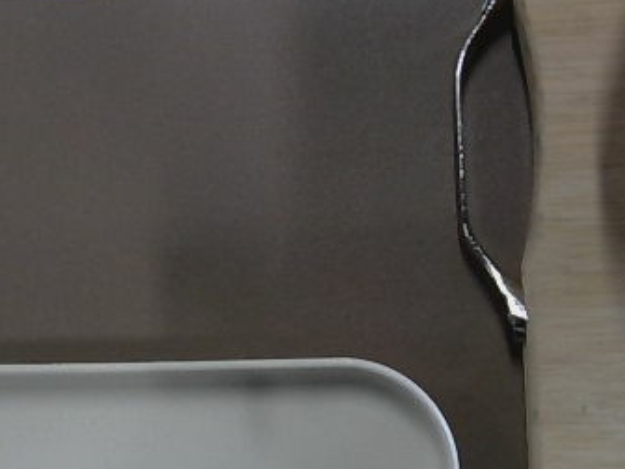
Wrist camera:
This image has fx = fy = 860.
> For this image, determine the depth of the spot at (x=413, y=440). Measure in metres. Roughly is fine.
Somewhere near 0.26 m.
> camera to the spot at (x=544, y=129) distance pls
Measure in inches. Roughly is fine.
The camera is 10 in from the spot at (x=544, y=129).
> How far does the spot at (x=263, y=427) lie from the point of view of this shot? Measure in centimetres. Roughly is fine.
It's about 27 cm away.
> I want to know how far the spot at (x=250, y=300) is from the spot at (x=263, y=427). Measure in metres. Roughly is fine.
0.04 m
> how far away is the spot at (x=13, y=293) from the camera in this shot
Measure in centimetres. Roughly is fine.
Around 29 cm.
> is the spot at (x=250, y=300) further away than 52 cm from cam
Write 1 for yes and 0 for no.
0
